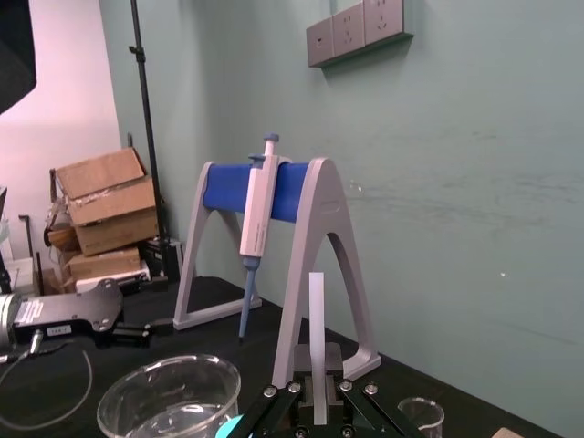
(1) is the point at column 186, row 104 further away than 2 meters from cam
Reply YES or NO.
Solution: NO
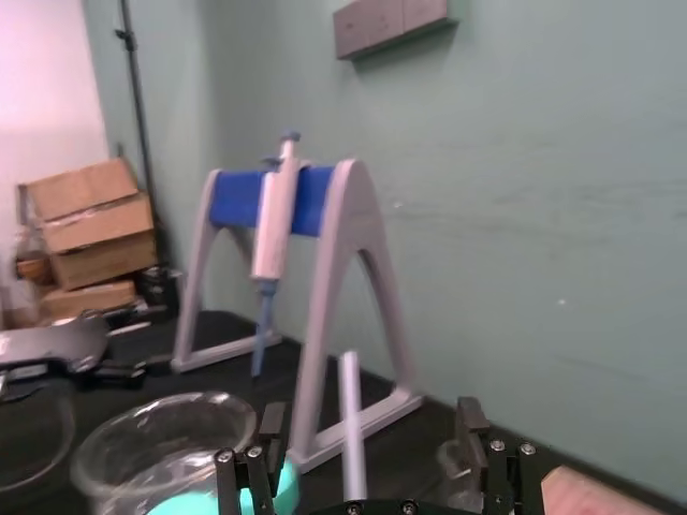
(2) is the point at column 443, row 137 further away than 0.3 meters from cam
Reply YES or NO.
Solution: YES
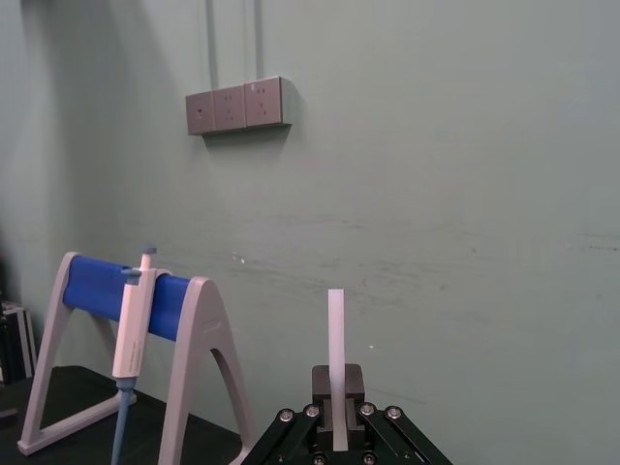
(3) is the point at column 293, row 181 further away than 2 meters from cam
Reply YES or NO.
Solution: NO
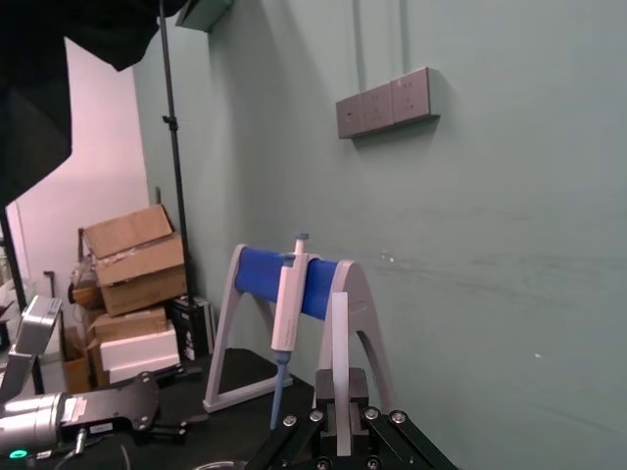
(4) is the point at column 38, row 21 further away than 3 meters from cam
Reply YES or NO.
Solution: NO
